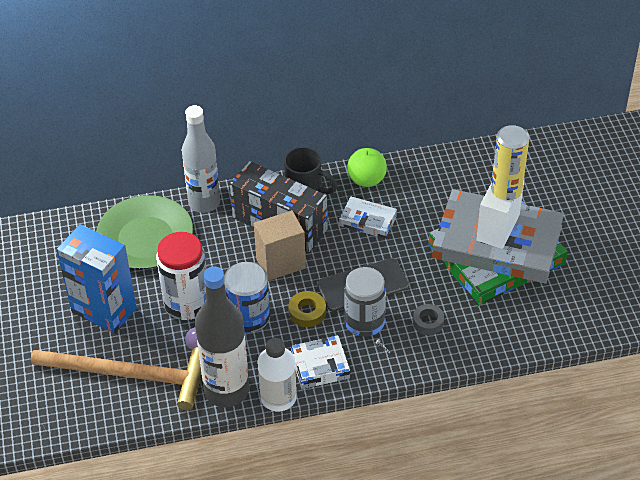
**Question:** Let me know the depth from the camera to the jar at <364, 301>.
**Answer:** approx. 2.39 m

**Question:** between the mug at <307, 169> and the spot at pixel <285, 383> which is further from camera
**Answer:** the mug at <307, 169>

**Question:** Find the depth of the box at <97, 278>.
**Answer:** approx. 2.37 m

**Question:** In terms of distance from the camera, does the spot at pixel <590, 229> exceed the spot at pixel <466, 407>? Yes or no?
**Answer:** no

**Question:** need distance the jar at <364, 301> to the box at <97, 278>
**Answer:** approx. 0.44 m

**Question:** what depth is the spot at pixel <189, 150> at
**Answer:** approx. 2.54 m

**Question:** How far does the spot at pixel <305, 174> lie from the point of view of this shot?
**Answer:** approx. 2.61 m

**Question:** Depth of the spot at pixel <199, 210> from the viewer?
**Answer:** approx. 2.65 m

